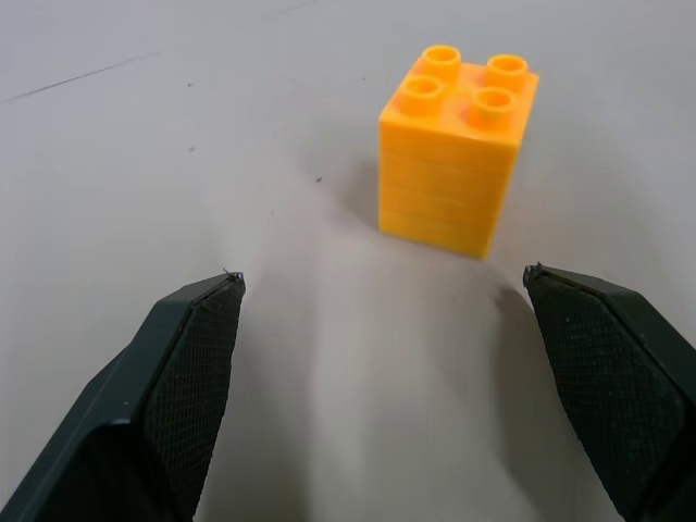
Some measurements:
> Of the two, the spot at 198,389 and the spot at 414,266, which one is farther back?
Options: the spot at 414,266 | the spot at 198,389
the spot at 414,266
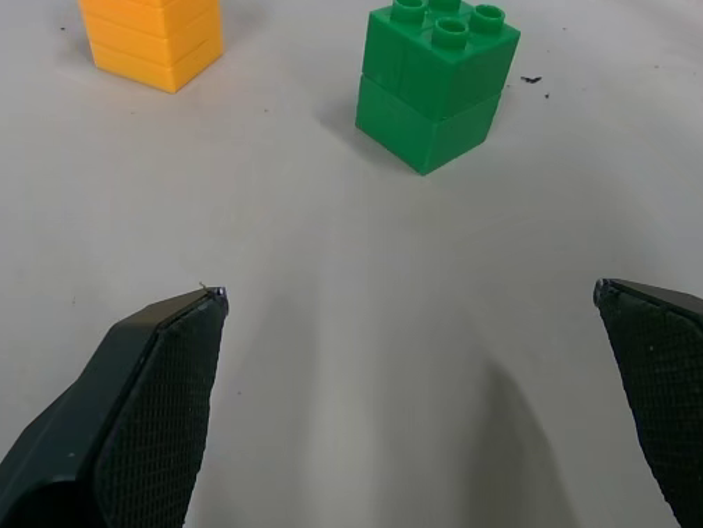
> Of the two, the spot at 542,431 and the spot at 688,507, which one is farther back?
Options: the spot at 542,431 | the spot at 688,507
the spot at 542,431
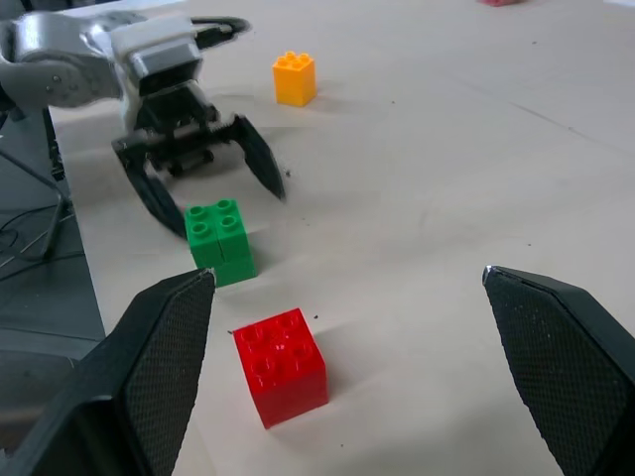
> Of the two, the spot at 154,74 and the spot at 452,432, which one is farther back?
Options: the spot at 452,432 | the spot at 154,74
the spot at 154,74
